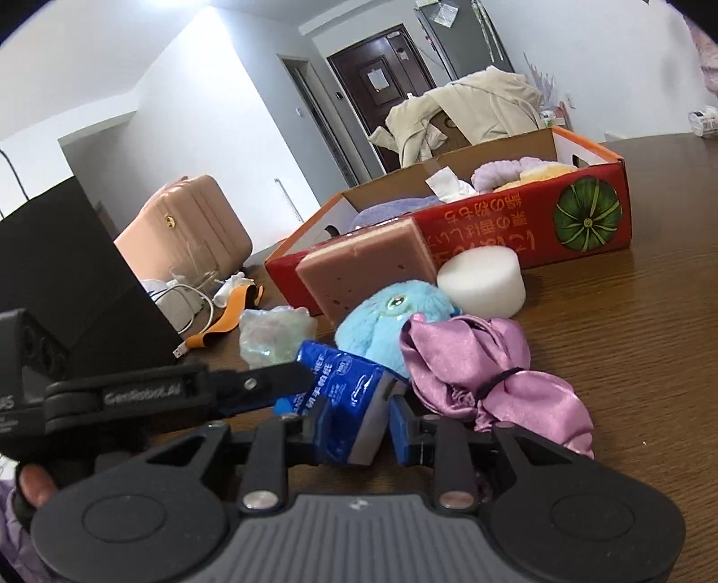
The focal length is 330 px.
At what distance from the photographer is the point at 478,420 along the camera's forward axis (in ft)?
0.422

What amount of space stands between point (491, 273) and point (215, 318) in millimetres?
425

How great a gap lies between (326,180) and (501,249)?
310.4 centimetres

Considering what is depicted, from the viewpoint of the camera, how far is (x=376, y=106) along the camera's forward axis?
390.4cm

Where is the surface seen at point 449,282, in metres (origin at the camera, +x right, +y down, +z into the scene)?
(0.059, -0.028, 0.218)

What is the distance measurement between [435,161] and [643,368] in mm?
376

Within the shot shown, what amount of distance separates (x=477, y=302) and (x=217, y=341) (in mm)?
348

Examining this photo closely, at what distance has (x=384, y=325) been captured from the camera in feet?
0.670

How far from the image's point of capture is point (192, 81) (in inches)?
84.75

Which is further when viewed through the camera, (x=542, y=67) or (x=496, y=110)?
(x=542, y=67)

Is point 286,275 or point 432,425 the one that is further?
point 286,275

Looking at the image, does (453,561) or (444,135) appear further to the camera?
(444,135)

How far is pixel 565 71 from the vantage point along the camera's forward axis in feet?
3.352

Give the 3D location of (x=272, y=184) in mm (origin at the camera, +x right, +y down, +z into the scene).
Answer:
(-788, -1237, 2713)

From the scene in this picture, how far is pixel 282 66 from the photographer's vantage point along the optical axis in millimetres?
2607

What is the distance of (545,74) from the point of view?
1.301 m

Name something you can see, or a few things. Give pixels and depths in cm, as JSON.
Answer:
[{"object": "purple satin cloth", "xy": [485, 372], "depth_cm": 13.2}, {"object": "pack", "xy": [345, 404], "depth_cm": 14.7}, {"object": "white foam cylinder", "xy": [482, 284], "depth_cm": 20.2}]

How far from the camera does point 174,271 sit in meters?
0.584
